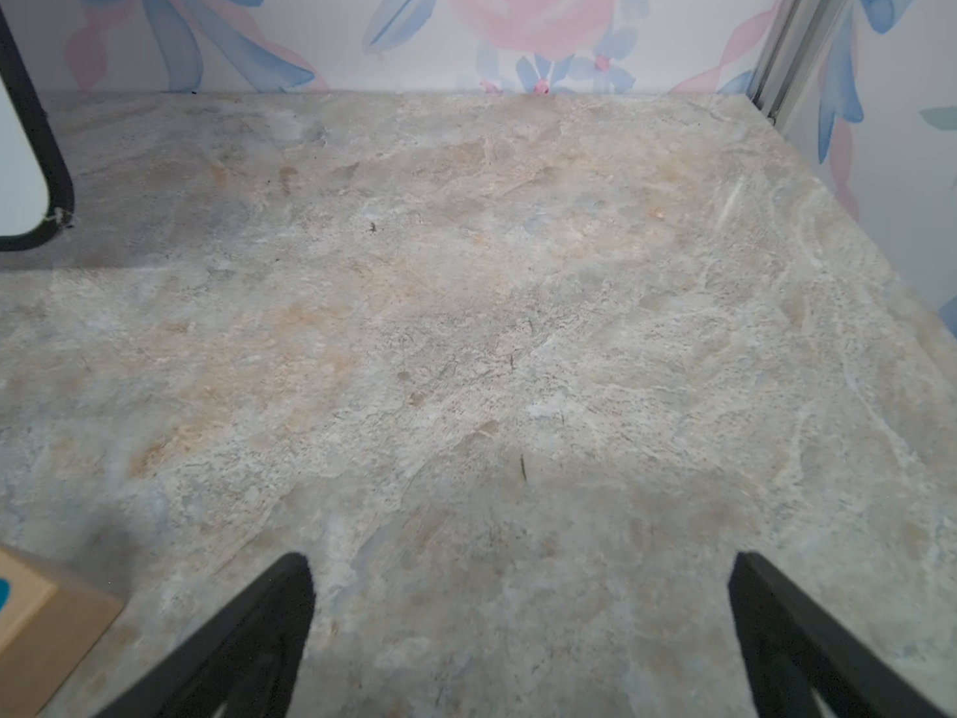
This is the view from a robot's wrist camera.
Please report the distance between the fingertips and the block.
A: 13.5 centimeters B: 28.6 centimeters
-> A: 13.5 centimeters
